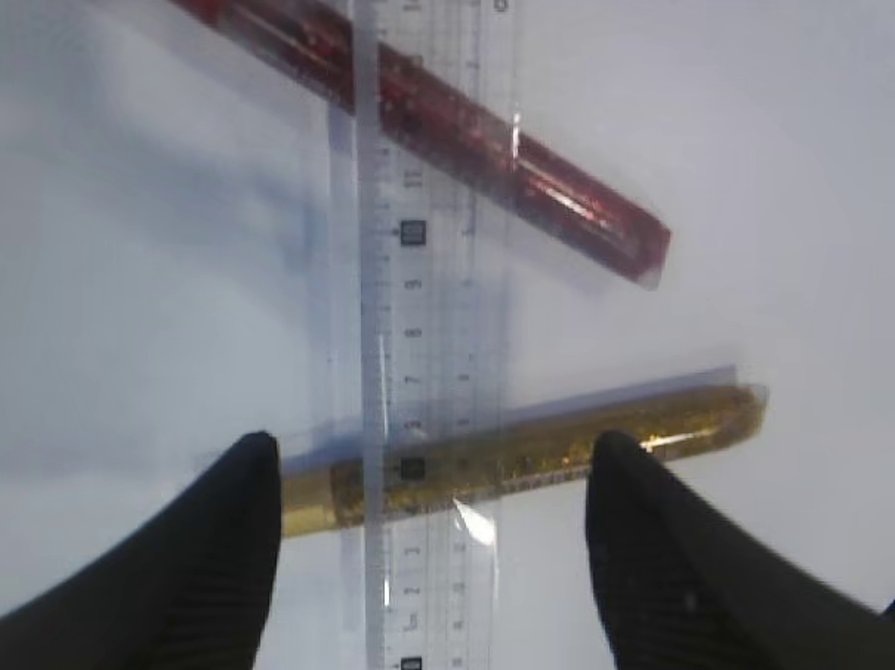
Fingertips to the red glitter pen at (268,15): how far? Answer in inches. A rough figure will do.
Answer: ~3 inches
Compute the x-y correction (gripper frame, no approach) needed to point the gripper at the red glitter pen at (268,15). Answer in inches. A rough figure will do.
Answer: left 1 inch, then up 3 inches
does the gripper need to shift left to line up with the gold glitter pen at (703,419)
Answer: nope
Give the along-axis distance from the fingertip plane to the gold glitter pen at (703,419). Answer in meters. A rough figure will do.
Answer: ~0.04 meters
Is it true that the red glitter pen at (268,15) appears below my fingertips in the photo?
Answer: nope
